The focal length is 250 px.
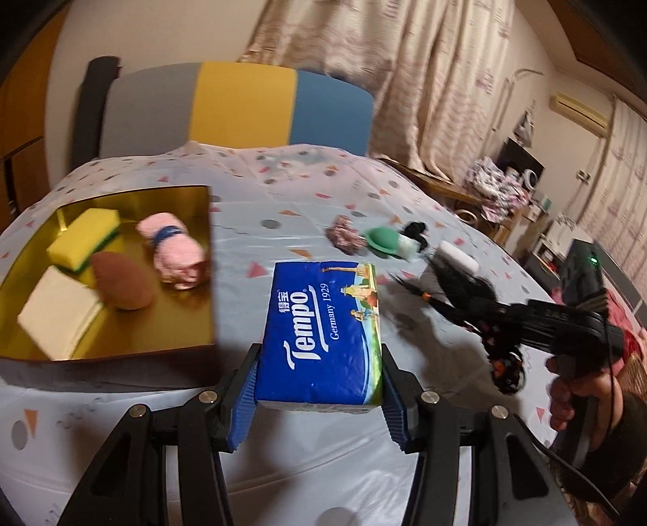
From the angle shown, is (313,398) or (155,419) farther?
(313,398)

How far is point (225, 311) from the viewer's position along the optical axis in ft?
0.743

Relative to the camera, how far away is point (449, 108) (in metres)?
0.986

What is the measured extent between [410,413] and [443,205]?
4.345 feet

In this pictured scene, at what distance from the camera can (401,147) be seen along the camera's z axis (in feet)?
3.574

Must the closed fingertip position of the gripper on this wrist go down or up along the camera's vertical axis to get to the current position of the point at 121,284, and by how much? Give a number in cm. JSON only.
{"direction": "up", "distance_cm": 3.3}

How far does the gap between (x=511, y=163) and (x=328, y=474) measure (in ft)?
9.020

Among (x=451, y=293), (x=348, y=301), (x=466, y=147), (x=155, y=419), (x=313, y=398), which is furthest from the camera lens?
(x=466, y=147)

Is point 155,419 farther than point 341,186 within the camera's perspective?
No

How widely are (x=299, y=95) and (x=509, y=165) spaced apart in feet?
7.190

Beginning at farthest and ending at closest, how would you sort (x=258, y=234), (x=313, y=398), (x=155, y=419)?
1. (x=258, y=234)
2. (x=313, y=398)
3. (x=155, y=419)

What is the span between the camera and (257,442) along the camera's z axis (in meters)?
0.143

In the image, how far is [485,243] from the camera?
602 mm

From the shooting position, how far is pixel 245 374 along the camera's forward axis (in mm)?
90

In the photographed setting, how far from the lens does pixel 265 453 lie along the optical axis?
0.451ft

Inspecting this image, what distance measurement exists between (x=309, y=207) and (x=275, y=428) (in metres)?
0.394

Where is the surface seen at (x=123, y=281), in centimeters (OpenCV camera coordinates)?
(-17.6, -0.1, 17.4)

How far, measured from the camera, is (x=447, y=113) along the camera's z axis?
100.8 centimetres

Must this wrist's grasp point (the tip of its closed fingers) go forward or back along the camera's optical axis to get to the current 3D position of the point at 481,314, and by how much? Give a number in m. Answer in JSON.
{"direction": "forward", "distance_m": 0.075}

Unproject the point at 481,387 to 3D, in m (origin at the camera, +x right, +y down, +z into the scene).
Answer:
(0.187, 0.120, 0.220)

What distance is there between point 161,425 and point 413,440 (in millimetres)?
83

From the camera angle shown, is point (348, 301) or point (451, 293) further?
point (451, 293)

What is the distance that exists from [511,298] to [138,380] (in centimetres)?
60.8

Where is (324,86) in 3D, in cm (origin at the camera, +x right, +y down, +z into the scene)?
(2.6, -80.0, 78.6)

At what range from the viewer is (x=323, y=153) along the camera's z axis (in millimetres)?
729

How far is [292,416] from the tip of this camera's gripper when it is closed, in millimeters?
75

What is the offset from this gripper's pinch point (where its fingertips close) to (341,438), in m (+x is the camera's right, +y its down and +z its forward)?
(0.018, 0.081, 0.028)
